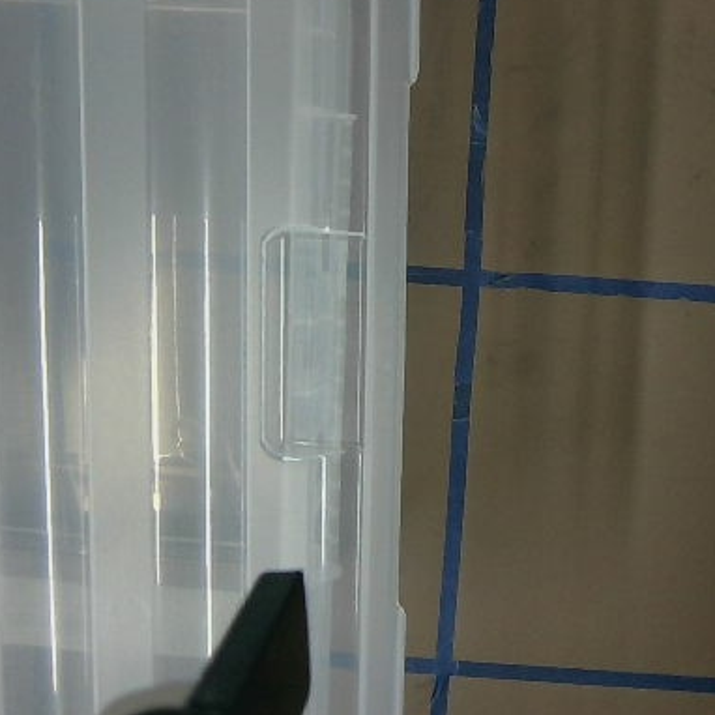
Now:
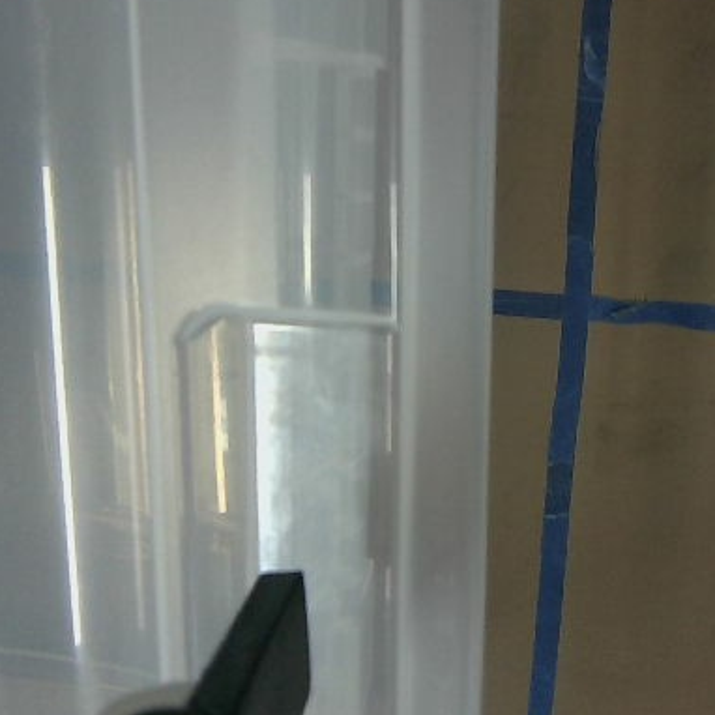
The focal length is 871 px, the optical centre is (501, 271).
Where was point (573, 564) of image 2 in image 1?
[472, 453]
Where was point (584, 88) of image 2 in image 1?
[474, 136]
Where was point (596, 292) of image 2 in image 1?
[484, 268]
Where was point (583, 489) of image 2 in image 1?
[478, 401]
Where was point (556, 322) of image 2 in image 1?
[458, 288]
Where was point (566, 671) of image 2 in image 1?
[469, 530]
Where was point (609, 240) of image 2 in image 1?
[492, 233]
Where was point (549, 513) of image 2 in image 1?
[456, 418]
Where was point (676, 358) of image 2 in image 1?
[537, 310]
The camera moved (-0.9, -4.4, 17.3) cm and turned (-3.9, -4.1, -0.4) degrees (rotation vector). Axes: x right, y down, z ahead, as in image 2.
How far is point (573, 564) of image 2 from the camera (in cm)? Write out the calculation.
Match in image 1: (472, 453)
Lens distortion: small
With the camera's turn undone = (472, 453) rotated by (3.9, 4.1, 0.4) degrees = (533, 392)
Shift in y = 392 − 564 = -172 px
Pixels from centre = 392 − 271 = 121 px
Depth = (focal length × move down − pixels from centre × move ahead) / shift = (871 × (-4.4) − 121 × 17.3) / (-172) = (-3832.4 − 2093.3) / (-172) = -5925.7 / (-172) = 34.5 cm
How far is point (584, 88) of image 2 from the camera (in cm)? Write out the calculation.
Match in image 1: (474, 136)
Lens distortion: small
With the camera's turn undone = (474, 136) rotated by (3.9, 4.1, 0.4) degrees = (538, 74)
Shift in x = 538 − 584 = -46 px
Pixels from centre = 538 − 501 = 37 px
Depth = (focal length × move right − pixels from centre × move ahead) / shift = (871 × (-0.9) − 37 × 17.3) / (-46) = (-783.9 − 640.1) / (-46) = -1424 / (-46) = 31.0 cm
